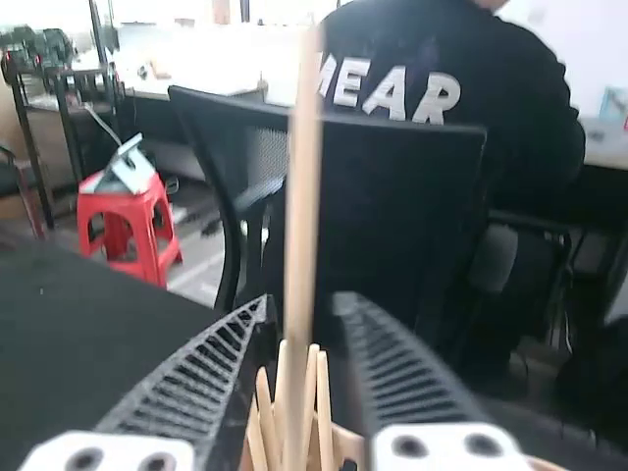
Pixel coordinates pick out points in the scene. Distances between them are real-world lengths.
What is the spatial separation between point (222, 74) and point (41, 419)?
1.847m

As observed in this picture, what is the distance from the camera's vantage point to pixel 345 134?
55.3cm

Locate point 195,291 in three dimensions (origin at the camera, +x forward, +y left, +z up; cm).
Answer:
(157.5, 45.6, -19.9)

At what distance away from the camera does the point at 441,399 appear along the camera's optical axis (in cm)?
8.6

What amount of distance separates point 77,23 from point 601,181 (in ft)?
6.666

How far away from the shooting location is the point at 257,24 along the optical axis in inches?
77.21

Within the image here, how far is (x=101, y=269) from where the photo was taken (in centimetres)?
56.0

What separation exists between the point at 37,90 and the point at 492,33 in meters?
1.806

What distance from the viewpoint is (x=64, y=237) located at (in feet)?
6.032

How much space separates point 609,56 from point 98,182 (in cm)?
177.7

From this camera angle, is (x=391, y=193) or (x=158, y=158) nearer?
(x=391, y=193)

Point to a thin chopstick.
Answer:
(301, 196)

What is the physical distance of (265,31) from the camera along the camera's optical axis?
1935mm

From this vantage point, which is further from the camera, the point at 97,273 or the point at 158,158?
the point at 158,158

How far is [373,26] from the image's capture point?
0.625 m

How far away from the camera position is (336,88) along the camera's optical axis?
0.652 metres

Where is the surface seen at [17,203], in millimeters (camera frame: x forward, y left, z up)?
(1882, 1303, 137)

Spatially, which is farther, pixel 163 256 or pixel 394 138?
pixel 163 256
